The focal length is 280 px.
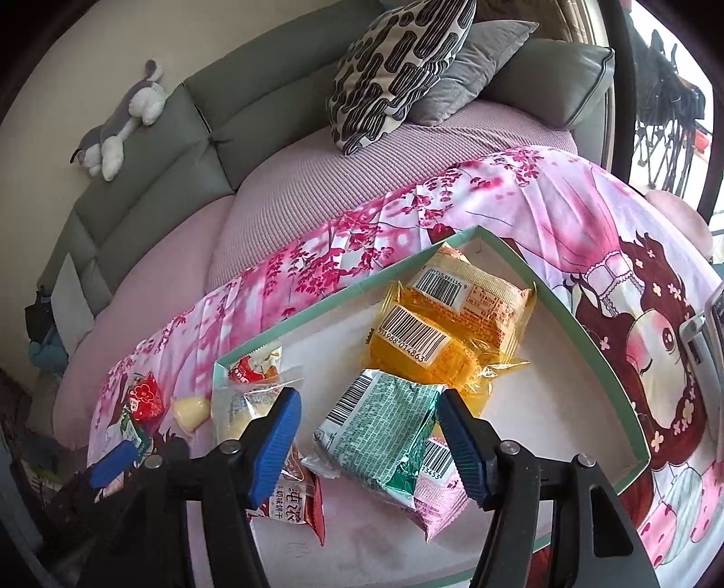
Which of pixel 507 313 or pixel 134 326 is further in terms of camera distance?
pixel 134 326

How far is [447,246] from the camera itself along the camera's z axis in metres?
0.199

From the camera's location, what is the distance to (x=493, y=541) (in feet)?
0.128

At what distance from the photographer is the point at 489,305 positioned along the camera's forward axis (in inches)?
6.61

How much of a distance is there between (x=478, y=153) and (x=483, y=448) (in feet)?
1.439

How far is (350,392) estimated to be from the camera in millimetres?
148

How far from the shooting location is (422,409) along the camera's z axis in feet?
0.419

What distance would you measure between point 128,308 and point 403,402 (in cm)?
82.7

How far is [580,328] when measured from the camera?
142 millimetres

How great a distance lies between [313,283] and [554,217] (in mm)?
269

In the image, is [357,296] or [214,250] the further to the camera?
[214,250]

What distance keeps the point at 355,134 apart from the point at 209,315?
397mm

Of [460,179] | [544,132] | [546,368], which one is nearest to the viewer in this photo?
[546,368]

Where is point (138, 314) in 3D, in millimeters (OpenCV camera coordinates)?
(-566, -12, 515)

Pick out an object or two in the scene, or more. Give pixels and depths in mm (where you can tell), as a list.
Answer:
- grey sofa [254,104]: 652 mm
- shallow green-rimmed tray [328,343]: 246 mm
- plush toy [121,121]
- green packet [385,434]: 124 mm

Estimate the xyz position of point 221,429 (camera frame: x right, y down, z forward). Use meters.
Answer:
(-0.123, 0.093, 0.200)

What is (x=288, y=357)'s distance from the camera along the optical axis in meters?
0.254

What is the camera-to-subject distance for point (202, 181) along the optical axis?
0.741 m
